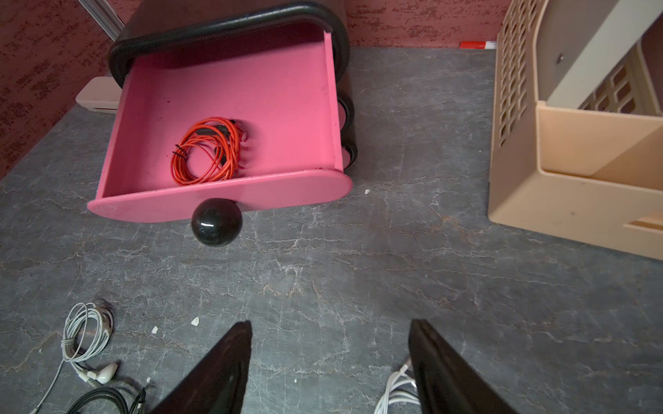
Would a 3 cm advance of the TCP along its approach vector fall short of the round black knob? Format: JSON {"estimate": true}
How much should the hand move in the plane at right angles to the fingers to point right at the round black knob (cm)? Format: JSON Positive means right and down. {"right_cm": -6.8, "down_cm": -1.7}
